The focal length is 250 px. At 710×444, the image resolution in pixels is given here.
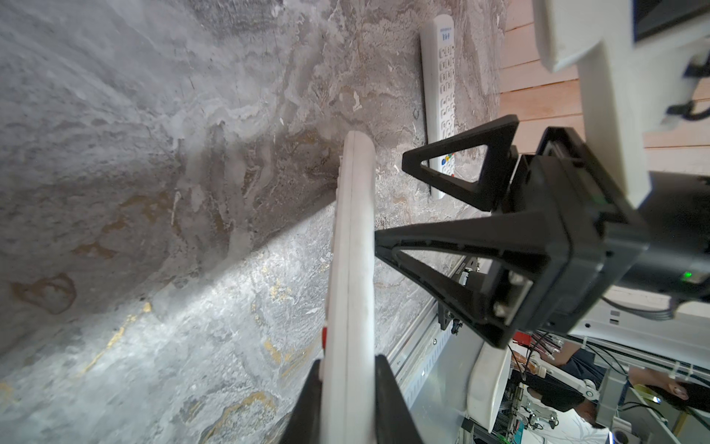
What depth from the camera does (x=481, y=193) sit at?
7.67 inches

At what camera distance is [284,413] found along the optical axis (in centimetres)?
18.8

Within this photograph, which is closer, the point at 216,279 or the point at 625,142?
the point at 625,142

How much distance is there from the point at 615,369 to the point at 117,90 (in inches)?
38.89

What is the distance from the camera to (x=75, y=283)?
9.6 centimetres

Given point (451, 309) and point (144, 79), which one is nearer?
point (144, 79)

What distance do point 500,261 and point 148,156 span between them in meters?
0.155

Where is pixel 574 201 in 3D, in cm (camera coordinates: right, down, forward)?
(9.4, -1.1, 10.2)

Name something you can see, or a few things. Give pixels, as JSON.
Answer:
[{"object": "white remote control", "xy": [353, 246]}]

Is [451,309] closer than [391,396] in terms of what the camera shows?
No

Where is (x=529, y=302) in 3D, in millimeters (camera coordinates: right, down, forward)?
(74, 28, 101)

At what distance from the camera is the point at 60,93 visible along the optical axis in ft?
0.287

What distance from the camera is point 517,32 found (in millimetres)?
561

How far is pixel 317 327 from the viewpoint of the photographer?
20.3cm

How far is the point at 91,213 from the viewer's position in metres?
0.097

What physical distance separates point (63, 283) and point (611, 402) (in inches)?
40.82

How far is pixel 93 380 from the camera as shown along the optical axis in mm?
104

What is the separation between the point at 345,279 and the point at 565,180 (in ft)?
0.355
